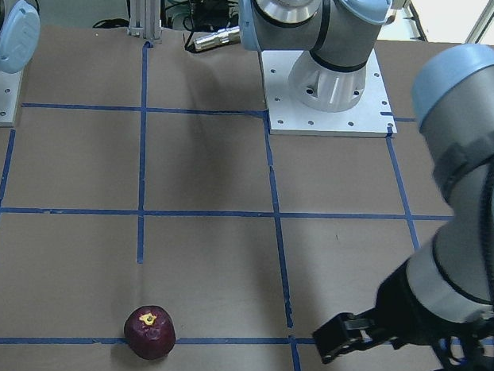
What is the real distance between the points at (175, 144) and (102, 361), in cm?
44.4
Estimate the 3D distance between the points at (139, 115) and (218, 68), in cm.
20.6
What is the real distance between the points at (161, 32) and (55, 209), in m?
0.49
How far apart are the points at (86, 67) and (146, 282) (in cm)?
51.6
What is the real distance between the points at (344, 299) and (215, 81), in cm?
52.2
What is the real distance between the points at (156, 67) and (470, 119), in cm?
84.0
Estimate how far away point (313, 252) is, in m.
0.95
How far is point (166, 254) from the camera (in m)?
0.93
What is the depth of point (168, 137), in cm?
106.1
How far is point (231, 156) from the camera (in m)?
1.04
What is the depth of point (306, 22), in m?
0.92
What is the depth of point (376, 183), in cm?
103.3
